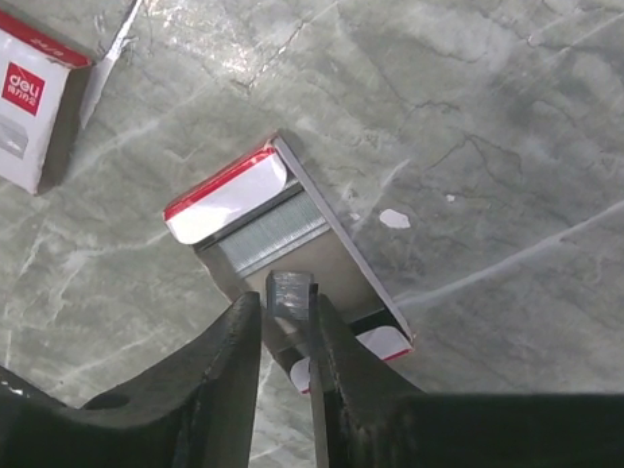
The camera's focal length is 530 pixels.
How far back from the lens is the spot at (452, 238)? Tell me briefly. Around 14.2 cm.
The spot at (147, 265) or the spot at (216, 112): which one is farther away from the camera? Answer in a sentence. The more distant is the spot at (147, 265).
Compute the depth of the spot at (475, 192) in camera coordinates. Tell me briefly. Somewhere near 13.6 cm.
